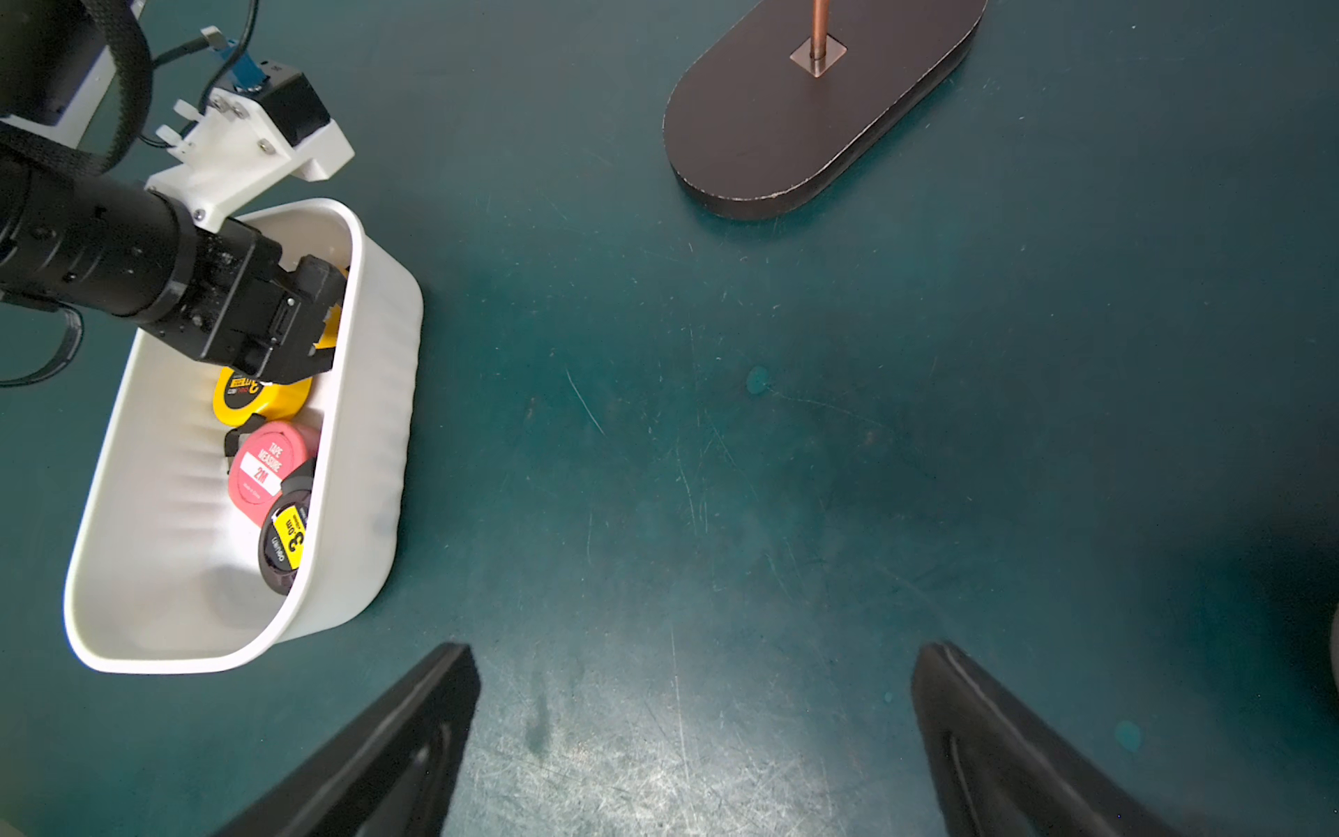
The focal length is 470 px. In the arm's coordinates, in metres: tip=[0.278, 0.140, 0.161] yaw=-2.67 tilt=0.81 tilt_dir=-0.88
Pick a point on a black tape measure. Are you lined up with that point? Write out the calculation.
Black tape measure: pixel (286, 540)
Where the gripper would land if it went straight down: (750, 618)
Offset right in the image ~ -0.256 m
Offset up in the image ~ 0.035 m
Image right, in the arm's axes = (cos(yaw), sin(yaw)) = (cos(-2.67), sin(-2.67)) = (-0.891, -0.454)
Image up, in the arm's axes = (-sin(yaw), cos(yaw)) = (0.454, -0.891)
Move = offset right * image right + offset up * image up = -0.256 * (-0.891, -0.454) + 0.035 * (0.454, -0.891) = (0.244, 0.085) m
Target = tip + move = (0.278, 0.140) + (0.244, 0.085) = (0.522, 0.225) m
Length of the move = sqrt(0.244**2 + 0.085**2) = 0.258 m
Lined up (within 0.02 m)? 0.258 >= 0.02, so no
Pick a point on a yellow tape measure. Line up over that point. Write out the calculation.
Yellow tape measure: pixel (250, 402)
Where the gripper would land if it went straight down: (750, 618)
Offset right in the image ~ -0.325 m
Offset up in the image ~ 0.121 m
Image right, in the arm's axes = (cos(yaw), sin(yaw)) = (cos(-2.67), sin(-2.67)) = (-0.891, -0.454)
Image up, in the arm's axes = (-sin(yaw), cos(yaw)) = (0.454, -0.891)
Move = offset right * image right + offset up * image up = -0.325 * (-0.891, -0.454) + 0.121 * (0.454, -0.891) = (0.345, 0.040) m
Target = tip + move = (0.278, 0.140) + (0.345, 0.040) = (0.623, 0.180) m
Length of the move = sqrt(0.345**2 + 0.040**2) = 0.347 m
Lined up already (within 0.02 m)? 0.347 >= 0.02, so no
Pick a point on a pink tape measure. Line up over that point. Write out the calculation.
Pink tape measure: pixel (263, 472)
Where the gripper would land if it went straight down: (750, 618)
Offset right in the image ~ -0.301 m
Offset up in the image ~ 0.076 m
Image right, in the arm's axes = (cos(yaw), sin(yaw)) = (cos(-2.67), sin(-2.67)) = (-0.891, -0.454)
Image up, in the arm's axes = (-sin(yaw), cos(yaw)) = (0.454, -0.891)
Move = offset right * image right + offset up * image up = -0.301 * (-0.891, -0.454) + 0.076 * (0.454, -0.891) = (0.303, 0.069) m
Target = tip + move = (0.278, 0.140) + (0.303, 0.069) = (0.581, 0.209) m
Length of the move = sqrt(0.303**2 + 0.069**2) = 0.311 m
Lined up already (within 0.02 m)? 0.311 >= 0.02, so no
